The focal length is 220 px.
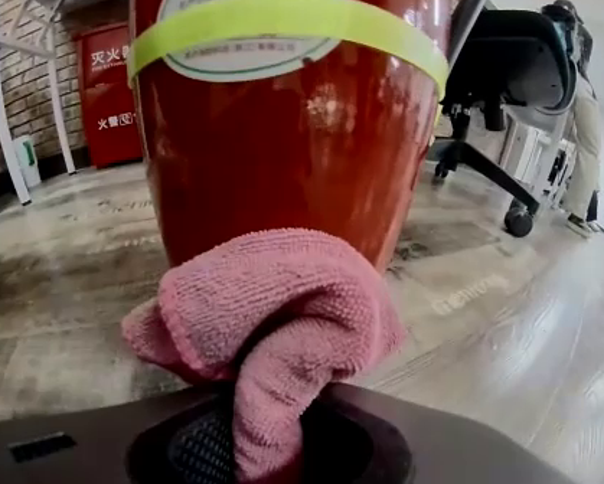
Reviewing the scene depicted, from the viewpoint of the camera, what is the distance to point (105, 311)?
0.132m

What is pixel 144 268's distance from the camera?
18.4 centimetres

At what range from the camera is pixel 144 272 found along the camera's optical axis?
17.9cm

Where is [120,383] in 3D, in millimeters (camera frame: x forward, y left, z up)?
(89, 110, -85)

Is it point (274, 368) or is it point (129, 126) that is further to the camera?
point (129, 126)

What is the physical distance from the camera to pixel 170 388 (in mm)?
96

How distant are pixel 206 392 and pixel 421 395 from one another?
118 mm

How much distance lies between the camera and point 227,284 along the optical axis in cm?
7.2

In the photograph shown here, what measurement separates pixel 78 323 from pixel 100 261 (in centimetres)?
9.3

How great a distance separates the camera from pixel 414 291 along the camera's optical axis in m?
0.186

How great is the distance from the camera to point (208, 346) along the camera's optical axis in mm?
70

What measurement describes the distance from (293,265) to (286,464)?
0.263 feet

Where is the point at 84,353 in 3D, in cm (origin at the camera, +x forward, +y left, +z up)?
(9.7, 15.2, -7.6)

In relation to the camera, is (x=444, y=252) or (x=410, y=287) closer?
(x=410, y=287)

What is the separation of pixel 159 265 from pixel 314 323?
18.7 cm

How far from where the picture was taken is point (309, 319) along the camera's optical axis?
0.253 feet

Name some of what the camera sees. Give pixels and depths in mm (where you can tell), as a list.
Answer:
- office chair [512,61]
- bunched cloth [267,300]: 72 mm

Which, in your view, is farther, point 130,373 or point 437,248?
point 437,248
